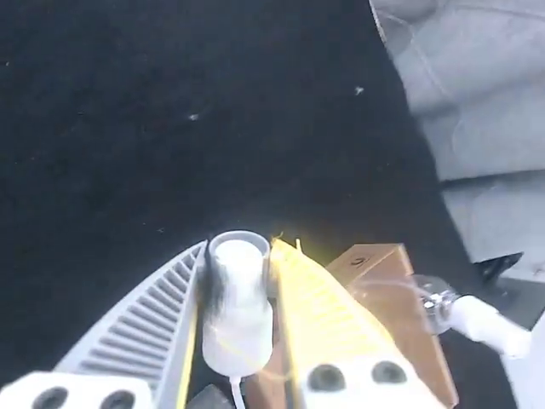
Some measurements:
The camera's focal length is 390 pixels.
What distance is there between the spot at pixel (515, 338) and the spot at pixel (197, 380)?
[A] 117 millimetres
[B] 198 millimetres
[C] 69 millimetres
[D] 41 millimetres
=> B
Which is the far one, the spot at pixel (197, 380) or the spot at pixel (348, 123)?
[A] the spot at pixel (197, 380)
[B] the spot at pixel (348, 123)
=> B
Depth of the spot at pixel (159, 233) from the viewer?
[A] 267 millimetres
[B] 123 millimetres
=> A
